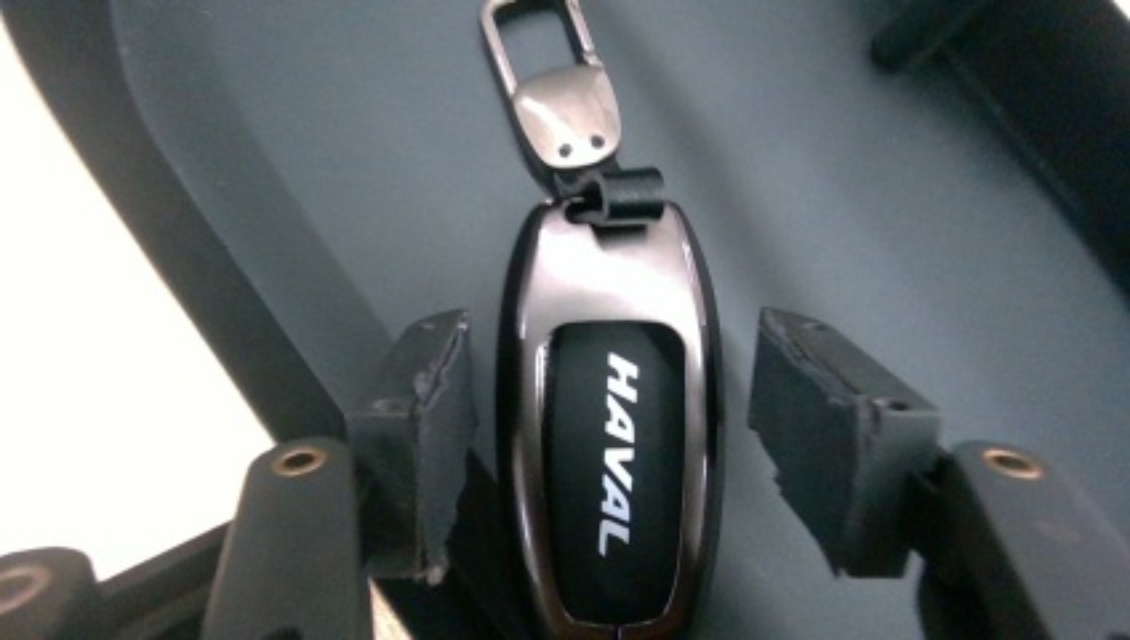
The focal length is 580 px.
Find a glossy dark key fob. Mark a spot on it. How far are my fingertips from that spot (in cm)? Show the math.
Where the fingertips would meet: pixel (609, 353), depth ≈ 11.2 cm
Glossy dark key fob: pixel (608, 382), depth ≈ 8.9 cm
Forward = object depth − fingertip depth = 8.9 − 11.2 = -2.3 cm
Right of the fingertips ≈ -0.2 cm
Down from the fingertips ≈ 0.3 cm
Distance = √(forward² + right² + down²) = √((-2.3)² + (-0.2)² + 0.3²) = 2.3 cm
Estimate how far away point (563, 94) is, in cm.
12.2
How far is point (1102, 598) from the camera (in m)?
0.046
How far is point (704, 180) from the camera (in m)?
0.124
